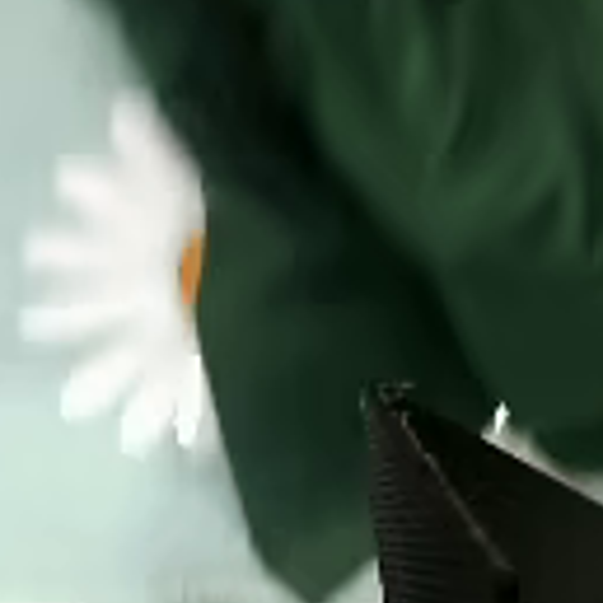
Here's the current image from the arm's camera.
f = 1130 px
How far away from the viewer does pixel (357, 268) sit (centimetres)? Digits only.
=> 30
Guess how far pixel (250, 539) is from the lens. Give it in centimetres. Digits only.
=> 34
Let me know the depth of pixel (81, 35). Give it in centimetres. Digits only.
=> 25
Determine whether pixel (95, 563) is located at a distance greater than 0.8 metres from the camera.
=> no
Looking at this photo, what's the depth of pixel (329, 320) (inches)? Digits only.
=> 12
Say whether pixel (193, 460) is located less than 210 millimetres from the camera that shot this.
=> no
